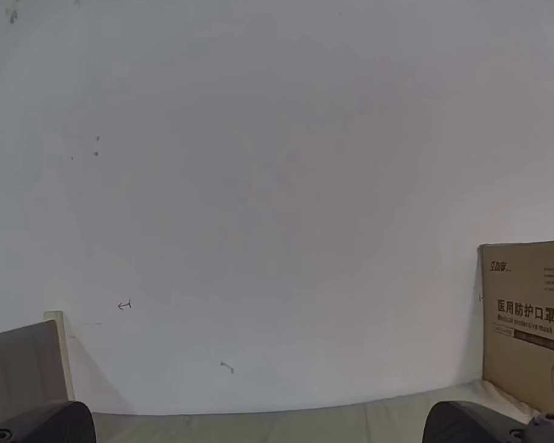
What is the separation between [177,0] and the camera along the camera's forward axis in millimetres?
1208

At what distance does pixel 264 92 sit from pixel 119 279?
814mm

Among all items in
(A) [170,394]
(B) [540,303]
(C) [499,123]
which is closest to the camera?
(B) [540,303]

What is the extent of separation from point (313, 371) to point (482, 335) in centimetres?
65.2

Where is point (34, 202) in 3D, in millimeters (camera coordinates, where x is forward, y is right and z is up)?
(1084, -901, 90)

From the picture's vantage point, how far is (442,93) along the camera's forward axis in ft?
3.91

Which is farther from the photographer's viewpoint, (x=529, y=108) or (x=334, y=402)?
(x=529, y=108)

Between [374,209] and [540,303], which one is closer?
[540,303]

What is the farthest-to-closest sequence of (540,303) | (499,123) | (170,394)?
(499,123), (170,394), (540,303)

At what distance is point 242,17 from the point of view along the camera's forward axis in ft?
3.95

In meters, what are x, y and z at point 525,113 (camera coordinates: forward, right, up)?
(1.189, 1.057, 0.481)

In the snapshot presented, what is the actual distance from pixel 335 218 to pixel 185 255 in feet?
1.64

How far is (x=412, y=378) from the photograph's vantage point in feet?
3.48

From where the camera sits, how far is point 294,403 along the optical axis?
40.76 inches

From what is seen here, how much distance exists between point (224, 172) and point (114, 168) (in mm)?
390

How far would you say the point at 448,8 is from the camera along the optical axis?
1.24m

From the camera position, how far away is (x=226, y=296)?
107.5cm

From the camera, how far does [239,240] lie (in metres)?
1.10

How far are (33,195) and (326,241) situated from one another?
3.577ft

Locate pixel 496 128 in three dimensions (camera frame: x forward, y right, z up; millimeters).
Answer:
(1180, 875, 384)

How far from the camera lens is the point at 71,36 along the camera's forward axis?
117.7 cm

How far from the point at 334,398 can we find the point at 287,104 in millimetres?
1016
